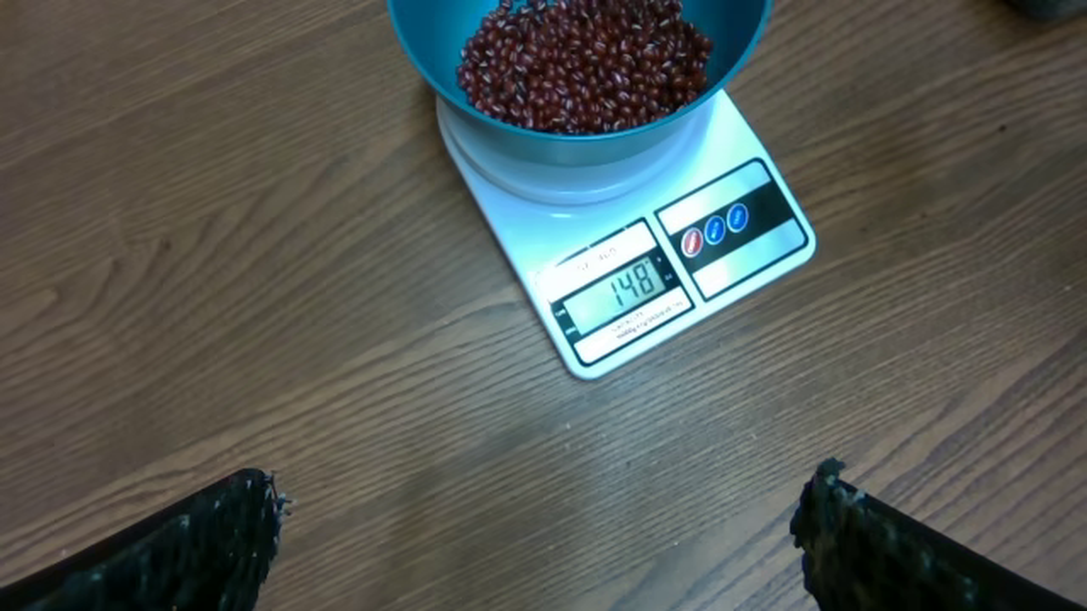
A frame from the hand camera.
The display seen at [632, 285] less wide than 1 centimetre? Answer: No.
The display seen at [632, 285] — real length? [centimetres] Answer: I'd say 5.1 centimetres.
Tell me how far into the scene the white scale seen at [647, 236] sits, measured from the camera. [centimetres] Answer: Close to 29.5 centimetres.
